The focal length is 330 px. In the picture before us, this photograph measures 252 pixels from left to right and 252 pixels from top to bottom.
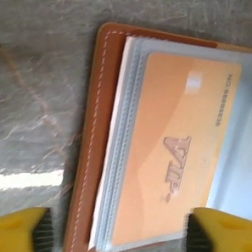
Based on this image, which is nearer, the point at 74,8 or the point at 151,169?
the point at 74,8

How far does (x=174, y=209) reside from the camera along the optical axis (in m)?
0.165

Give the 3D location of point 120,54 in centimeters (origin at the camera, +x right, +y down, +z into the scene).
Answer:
(-0.2, -2.7, 12.5)

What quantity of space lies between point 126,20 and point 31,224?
8.2 cm

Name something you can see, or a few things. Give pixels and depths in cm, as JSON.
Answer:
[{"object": "orange card", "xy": [174, 141], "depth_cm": 15.0}, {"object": "reddish-brown holder", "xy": [87, 149], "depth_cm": 13.3}]

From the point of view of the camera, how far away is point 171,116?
5.63 inches

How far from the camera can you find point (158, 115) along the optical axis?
139 mm

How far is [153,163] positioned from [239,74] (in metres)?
0.058

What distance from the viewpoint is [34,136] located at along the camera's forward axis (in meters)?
0.126

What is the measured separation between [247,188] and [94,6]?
13.3cm

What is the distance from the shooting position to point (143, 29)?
0.129 metres

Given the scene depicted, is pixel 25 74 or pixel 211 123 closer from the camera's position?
pixel 25 74

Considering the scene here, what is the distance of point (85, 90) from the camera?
0.129 meters

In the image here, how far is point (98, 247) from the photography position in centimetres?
14.9

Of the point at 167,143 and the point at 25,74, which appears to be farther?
the point at 167,143

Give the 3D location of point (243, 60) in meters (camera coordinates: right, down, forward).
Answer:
(0.054, -0.030, 0.154)

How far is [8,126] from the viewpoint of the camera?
0.392 ft

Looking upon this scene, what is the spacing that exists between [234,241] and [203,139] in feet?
0.289
